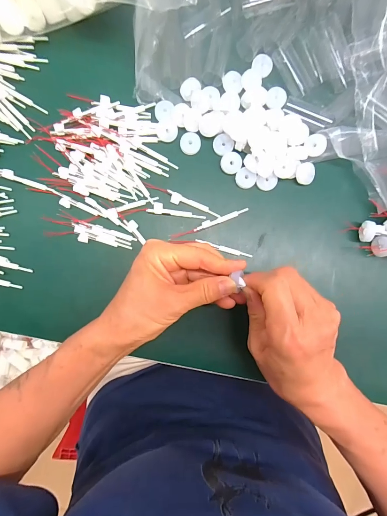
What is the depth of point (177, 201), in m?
0.279
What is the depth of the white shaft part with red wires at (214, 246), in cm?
28.4
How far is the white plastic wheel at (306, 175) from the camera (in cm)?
28.3
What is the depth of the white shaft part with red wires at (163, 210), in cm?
28.0
